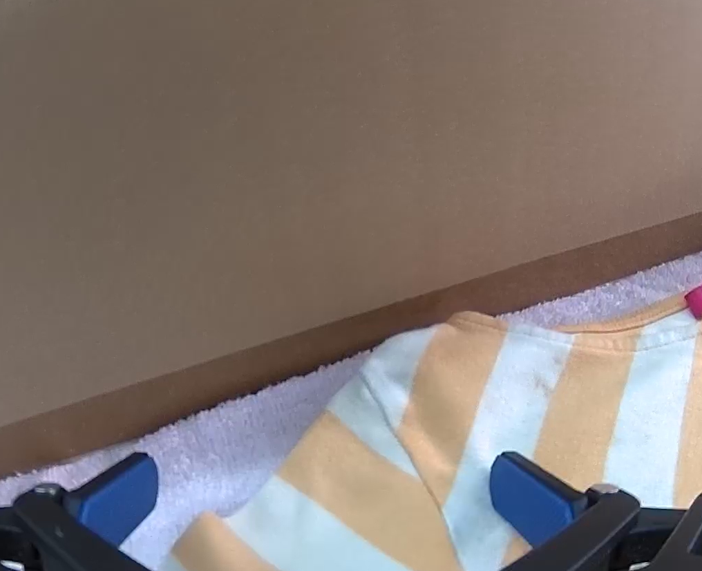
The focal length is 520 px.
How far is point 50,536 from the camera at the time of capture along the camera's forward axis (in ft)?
0.226

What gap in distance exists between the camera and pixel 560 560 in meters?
0.071

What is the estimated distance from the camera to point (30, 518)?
0.073 metres

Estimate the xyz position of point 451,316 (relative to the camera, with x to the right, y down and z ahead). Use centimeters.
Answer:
(4.1, 1.3, 21.0)

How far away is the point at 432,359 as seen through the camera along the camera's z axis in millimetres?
191

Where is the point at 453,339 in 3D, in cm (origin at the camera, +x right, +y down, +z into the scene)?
(4.0, 2.0, 19.8)

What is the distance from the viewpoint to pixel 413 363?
19.1 cm

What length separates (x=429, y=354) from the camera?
19.2cm

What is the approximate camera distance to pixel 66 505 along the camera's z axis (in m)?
0.088

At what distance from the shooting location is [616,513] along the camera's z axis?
8.4 centimetres

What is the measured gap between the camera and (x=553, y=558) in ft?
0.235
